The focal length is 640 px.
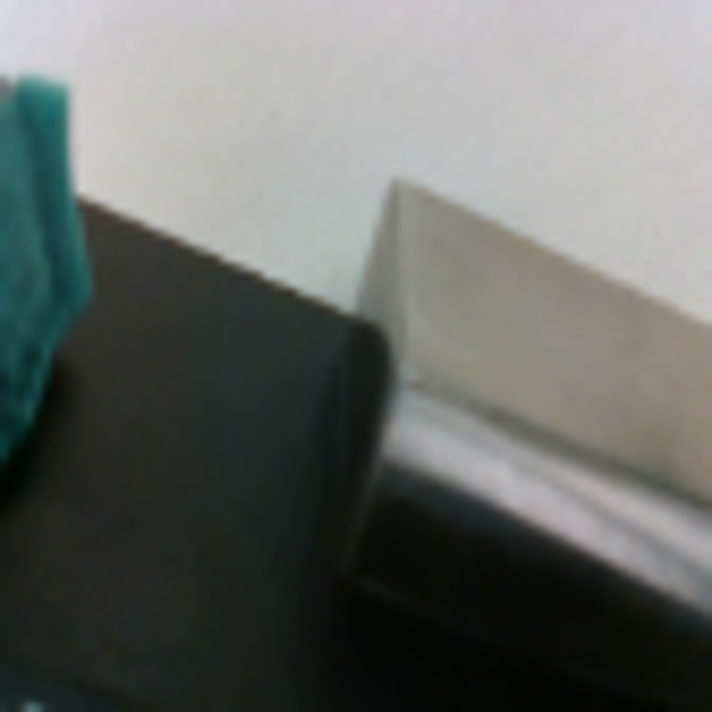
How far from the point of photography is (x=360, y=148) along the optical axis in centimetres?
36.7

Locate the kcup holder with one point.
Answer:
(538, 343)

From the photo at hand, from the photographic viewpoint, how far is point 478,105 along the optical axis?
36.6cm

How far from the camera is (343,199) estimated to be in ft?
1.22

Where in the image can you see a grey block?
[529, 402]
